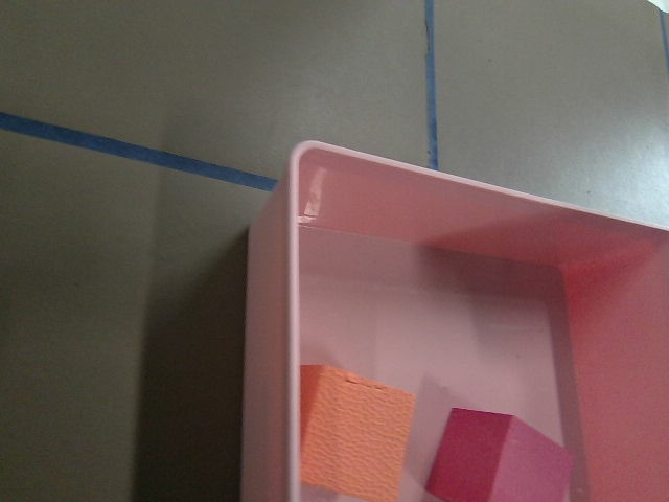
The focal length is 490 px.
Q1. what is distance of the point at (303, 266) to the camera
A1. 13.4 inches

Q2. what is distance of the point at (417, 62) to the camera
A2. 17.3 inches

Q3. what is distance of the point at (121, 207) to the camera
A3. 11.6 inches

